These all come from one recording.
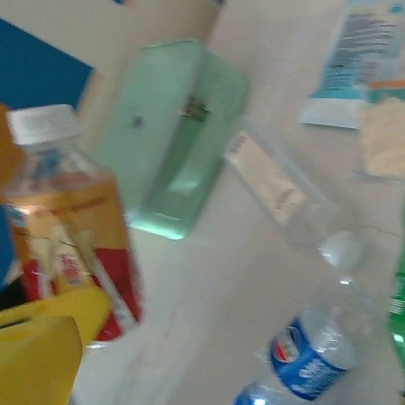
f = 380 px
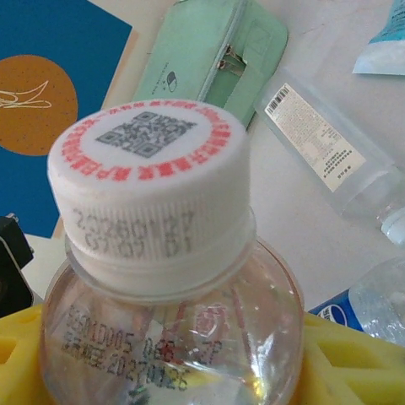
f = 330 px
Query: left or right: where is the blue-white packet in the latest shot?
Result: Right.
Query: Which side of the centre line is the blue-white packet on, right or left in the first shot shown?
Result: Right.
